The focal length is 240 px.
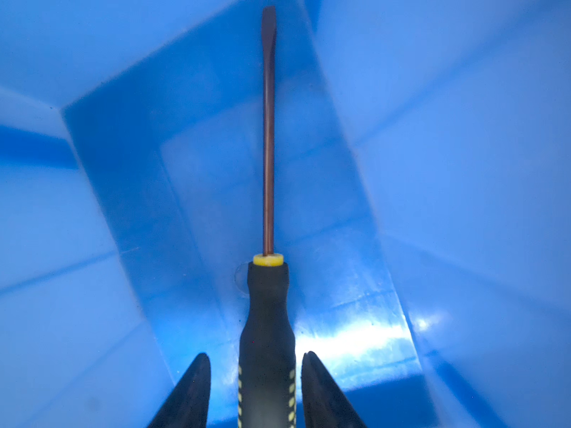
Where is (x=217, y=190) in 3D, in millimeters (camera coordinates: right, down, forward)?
(-33, -10, 110)

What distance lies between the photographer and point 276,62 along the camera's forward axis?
0.329 ft

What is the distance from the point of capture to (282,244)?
114 mm

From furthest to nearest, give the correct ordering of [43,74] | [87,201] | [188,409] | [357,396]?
[357,396] > [87,201] > [43,74] > [188,409]

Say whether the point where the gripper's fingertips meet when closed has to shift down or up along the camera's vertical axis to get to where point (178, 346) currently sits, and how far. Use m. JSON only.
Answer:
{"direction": "down", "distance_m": 0.018}

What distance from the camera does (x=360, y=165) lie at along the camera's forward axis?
4.13 inches

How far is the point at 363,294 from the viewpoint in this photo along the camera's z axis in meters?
0.121

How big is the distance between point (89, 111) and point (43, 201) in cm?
4.5

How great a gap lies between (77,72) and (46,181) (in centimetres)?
4.5

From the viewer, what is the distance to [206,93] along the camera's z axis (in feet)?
0.339

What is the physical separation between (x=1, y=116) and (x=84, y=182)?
3.5 cm

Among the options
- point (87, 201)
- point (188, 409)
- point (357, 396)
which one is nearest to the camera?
point (188, 409)

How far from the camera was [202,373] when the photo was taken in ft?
0.253

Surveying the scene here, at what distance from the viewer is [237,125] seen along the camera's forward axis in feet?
0.344

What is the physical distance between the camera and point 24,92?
0.088m

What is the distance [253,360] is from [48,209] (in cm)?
10.3

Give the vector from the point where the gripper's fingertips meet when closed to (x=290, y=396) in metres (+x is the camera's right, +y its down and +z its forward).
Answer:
(0.011, 0.017, 0.001)

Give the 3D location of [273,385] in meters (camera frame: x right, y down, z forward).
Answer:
(-0.005, 0.062, 0.092)

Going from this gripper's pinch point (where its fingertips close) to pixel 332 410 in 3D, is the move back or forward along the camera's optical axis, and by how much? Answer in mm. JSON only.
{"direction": "back", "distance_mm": 31}

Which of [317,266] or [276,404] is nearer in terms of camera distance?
[276,404]

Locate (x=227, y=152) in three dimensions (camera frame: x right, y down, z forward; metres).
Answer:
(-0.027, -0.026, 0.107)

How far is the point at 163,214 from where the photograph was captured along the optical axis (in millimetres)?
113

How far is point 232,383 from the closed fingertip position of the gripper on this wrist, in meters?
0.057

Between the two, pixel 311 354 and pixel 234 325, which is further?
pixel 234 325

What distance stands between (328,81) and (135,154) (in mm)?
93
